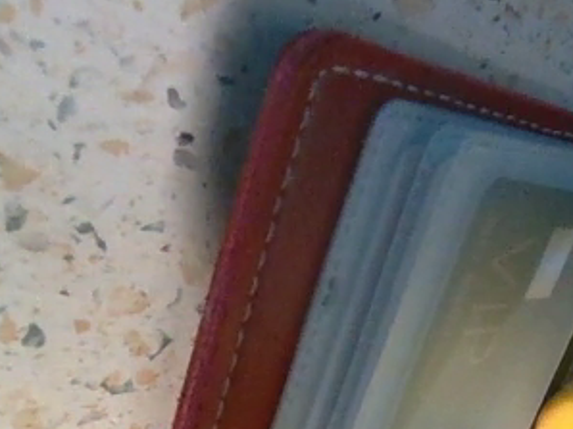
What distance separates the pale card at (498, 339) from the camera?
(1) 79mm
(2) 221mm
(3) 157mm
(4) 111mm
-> 4
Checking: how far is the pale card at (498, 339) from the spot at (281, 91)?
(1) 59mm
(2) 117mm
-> 1
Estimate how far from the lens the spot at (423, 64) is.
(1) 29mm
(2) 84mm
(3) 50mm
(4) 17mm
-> 2
